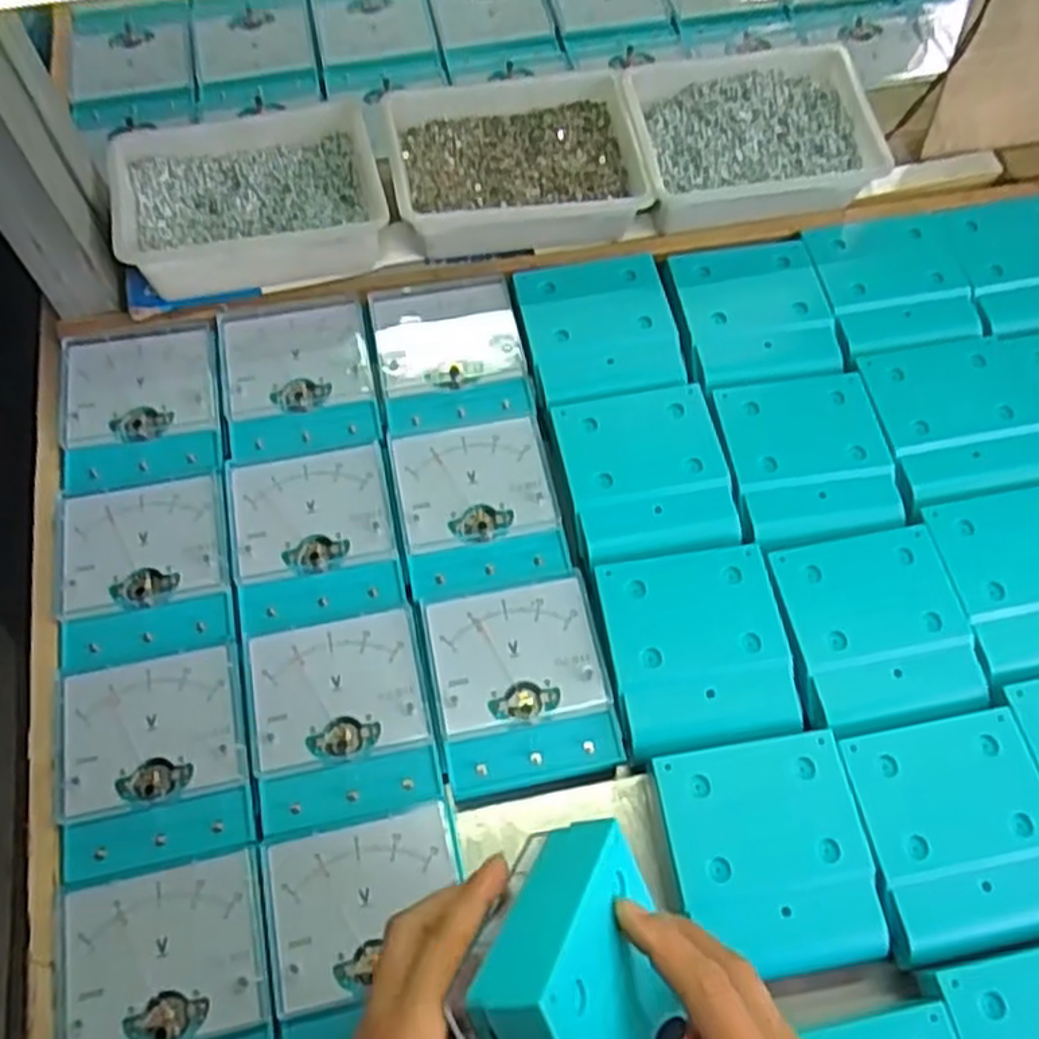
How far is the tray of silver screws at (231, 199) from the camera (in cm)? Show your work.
Opposite edges: (112, 224), (382, 183)
Real size: about 19.3 cm
Apparent size = sqrt((382 - 112)^2 + (224 - 183)^2) = 273 px
Focal length: about 880 px
Depth = focal length * real size / apparent size = 880 * 19.3 / 273 = 62.2 cm
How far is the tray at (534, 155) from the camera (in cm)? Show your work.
Opposite edges: (393, 182), (641, 153)
Real size: about 17.9 cm
Apparent size = sqrt((641 - 393)^2 + (182 - 153)^2) = 250 px
Depth = focal length * real size / apparent size = 880 * 17.9 / 250 = 63.0 cm
